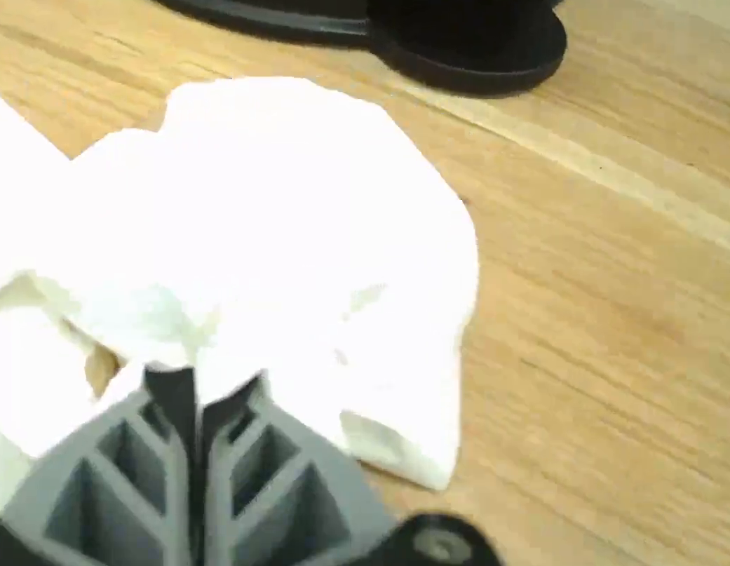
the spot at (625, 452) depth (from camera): 131 millimetres.
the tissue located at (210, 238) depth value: 124 millimetres.
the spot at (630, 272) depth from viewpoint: 159 millimetres.
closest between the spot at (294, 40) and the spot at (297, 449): The spot at (297, 449).
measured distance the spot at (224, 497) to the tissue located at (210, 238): 54 millimetres.
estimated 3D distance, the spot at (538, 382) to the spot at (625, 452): 19 millimetres.
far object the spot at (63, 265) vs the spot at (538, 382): The spot at (538, 382).
